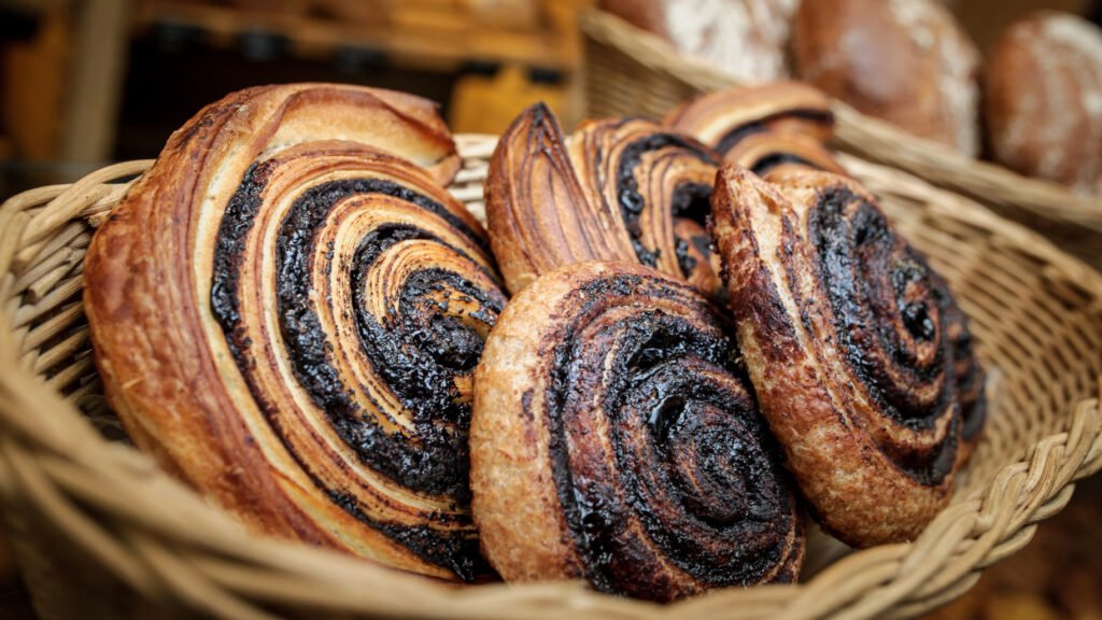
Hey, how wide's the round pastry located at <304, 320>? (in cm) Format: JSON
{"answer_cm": 11.8}
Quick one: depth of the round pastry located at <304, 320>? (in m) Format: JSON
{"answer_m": 0.310}
